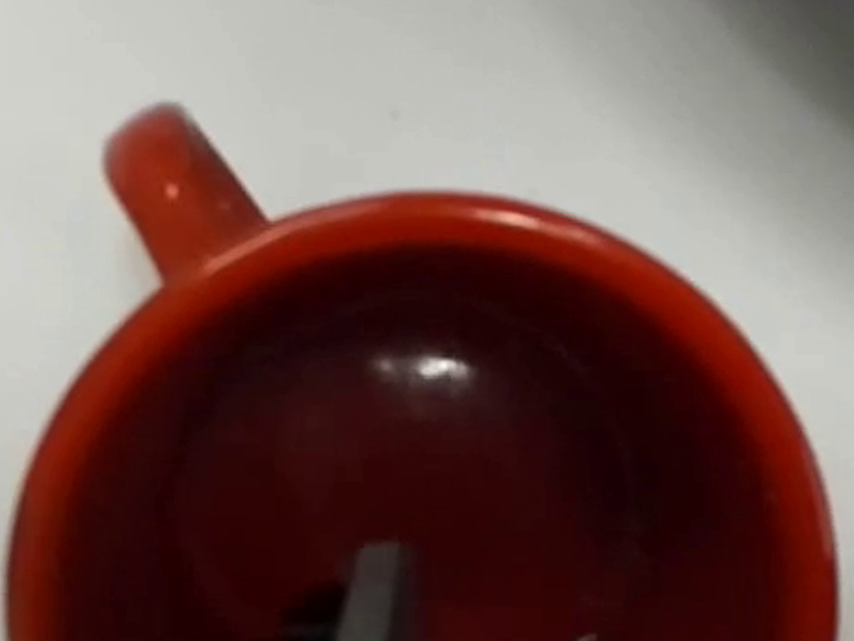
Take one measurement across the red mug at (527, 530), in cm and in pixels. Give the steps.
Real size ~ 8.9 cm
Edge pixels: (56, 410), (837, 609)
Size in pixels = sqrt((837 - 56)**2 + (609 - 410)**2) = 806 px
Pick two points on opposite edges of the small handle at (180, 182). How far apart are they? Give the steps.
Real size ~ 1.4 cm
Edge pixels: (125, 215), (221, 159)
Size in pixels = sqrt((221 - 125)**2 + (215 - 159)**2) = 111 px
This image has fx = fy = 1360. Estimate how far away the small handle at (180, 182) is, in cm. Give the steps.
Depth = focal length * real size / size in pixels = 1360 * 1.4 / 111 = 17.2 cm
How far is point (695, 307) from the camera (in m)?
0.152
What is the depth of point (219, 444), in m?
0.207
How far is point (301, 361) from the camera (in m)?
0.207
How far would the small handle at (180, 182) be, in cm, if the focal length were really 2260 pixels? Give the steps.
Depth = focal length * real size / size in pixels = 2260 * 1.4 / 111 = 28.5 cm
